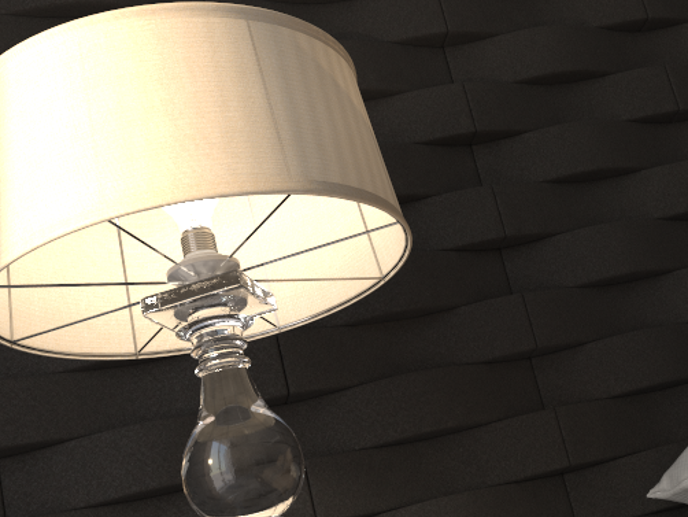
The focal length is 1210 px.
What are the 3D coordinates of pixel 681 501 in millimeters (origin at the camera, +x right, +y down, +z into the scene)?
(519, 380, 1818)

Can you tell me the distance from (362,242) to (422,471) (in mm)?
485

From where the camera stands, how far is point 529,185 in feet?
6.78

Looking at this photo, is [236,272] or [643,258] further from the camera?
[643,258]

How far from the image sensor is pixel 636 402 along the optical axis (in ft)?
6.43

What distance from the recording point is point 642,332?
197 cm

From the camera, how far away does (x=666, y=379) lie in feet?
6.38

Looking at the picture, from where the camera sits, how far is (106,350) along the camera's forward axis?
1.57 m

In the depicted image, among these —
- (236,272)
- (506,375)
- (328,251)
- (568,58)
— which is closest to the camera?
(236,272)

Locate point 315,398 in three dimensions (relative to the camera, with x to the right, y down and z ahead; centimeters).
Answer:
(-4, 21, 190)

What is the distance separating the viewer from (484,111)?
6.88 feet

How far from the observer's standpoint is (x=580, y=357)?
6.47 feet

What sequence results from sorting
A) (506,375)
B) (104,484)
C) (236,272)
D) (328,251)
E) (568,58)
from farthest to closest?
(568,58), (506,375), (104,484), (328,251), (236,272)

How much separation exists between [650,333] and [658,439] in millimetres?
177

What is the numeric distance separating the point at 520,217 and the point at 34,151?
97cm

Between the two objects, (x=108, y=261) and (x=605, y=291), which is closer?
(x=108, y=261)

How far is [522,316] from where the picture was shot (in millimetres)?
1957

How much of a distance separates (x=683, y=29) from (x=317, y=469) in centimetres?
111

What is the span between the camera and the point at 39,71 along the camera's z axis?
1288 millimetres

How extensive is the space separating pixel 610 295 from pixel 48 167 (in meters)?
1.08

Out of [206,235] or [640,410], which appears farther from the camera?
[640,410]

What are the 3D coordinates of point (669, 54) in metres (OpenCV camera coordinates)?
(0.62, -0.39, 2.25)

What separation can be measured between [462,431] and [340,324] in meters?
0.25
